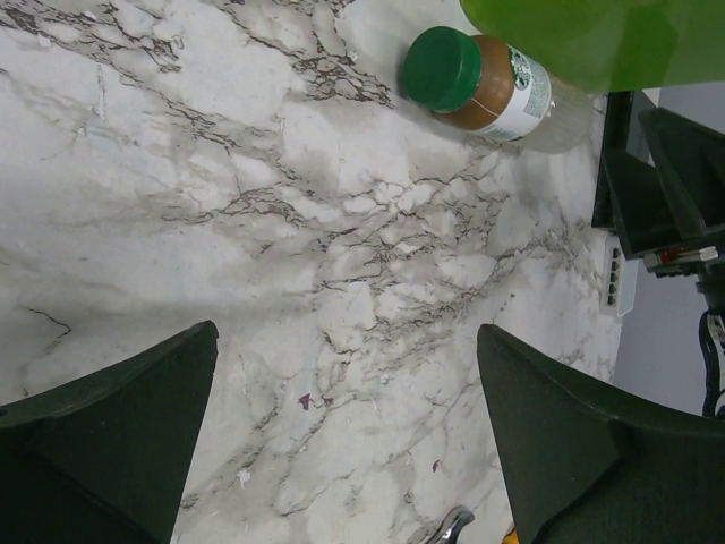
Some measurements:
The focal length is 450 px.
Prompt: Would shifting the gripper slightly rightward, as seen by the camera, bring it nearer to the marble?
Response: no

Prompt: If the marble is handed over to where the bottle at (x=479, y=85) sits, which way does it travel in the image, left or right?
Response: right

